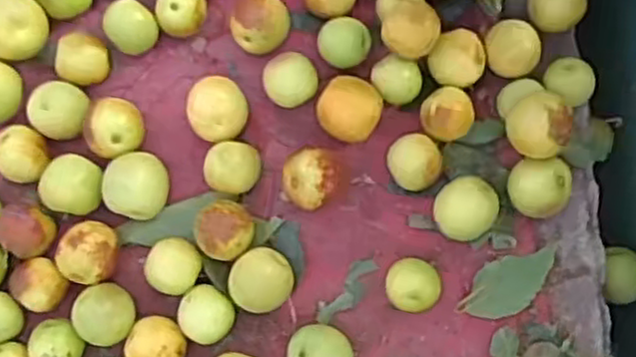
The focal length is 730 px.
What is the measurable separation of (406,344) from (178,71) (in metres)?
0.213

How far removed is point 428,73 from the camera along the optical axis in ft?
1.411

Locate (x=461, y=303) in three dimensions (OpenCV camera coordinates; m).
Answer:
(0.081, 0.071, 0.416)

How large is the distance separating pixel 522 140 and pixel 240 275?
0.169m

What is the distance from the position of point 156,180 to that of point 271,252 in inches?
3.06

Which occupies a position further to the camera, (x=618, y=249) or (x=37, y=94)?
(x=618, y=249)

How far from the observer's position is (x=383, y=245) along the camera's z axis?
1.409ft

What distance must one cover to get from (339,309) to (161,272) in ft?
0.341

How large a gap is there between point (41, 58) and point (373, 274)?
0.789ft

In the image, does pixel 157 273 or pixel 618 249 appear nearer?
pixel 157 273

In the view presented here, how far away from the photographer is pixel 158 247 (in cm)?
40.9

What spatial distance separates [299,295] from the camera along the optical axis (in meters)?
0.422

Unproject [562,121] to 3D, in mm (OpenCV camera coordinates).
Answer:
(127, -30, 383)

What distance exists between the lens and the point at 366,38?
42.8 cm

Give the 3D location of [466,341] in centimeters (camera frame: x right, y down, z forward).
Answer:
(8.5, 9.3, 41.8)

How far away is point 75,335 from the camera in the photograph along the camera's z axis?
40.3 cm

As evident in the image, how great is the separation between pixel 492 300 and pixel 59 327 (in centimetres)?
24.2

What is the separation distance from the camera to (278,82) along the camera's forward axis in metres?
0.412

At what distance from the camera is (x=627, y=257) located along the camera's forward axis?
464 mm

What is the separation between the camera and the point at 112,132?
1.365ft
